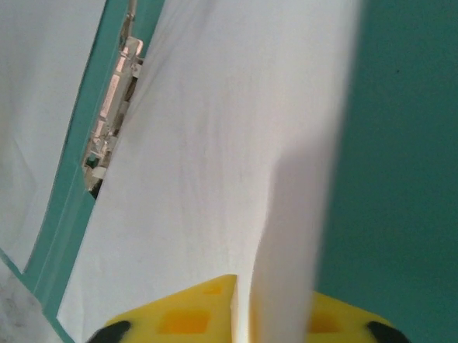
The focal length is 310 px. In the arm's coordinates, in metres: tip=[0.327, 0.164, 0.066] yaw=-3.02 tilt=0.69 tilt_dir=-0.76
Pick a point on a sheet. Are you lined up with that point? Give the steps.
Sheet: at (242, 87)
Spot straight below the gripper: (304, 261)
Offset right in the picture ≈ -0.030 m
Offset up in the picture ≈ 0.085 m
Picture right, in the arm's axes = (cos(yaw), sin(yaw)) = (cos(-3.02), sin(-3.02)) = (-0.993, -0.121)
Picture up, in the arm's axes = (-sin(yaw), cos(yaw)) = (0.121, -0.993)
Move = offset right × picture right + offset up × picture up = -0.030 × (-0.993, -0.121) + 0.085 × (0.121, -0.993) = (0.040, -0.081) m
Target = tip + move = (0.327, 0.164) + (0.040, -0.081) = (0.367, 0.083) m
Distance to move = √(0.040² + (-0.081)²) = 0.090 m
Lined up (within 0.02 m)? 0.090 ≥ 0.02, so no
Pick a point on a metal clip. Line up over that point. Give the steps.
Metal clip: at (105, 131)
Spot straight below the gripper: (304, 261)
Offset right in the picture ≈ -0.124 m
Offset up in the picture ≈ 0.072 m
Picture right, in the arm's axes = (cos(yaw), sin(yaw)) = (cos(-3.02), sin(-3.02)) = (-0.993, -0.121)
Picture up, in the arm's axes = (-sin(yaw), cos(yaw)) = (0.121, -0.993)
Move = offset right × picture right + offset up × picture up = -0.124 × (-0.993, -0.121) + 0.072 × (0.121, -0.993) = (0.132, -0.056) m
Target = tip + move = (0.327, 0.164) + (0.132, -0.056) = (0.459, 0.108) m
Distance to move = √(0.132² + (-0.056)²) = 0.143 m
Lined up already (within 0.02 m)? 0.143 ≥ 0.02, so no
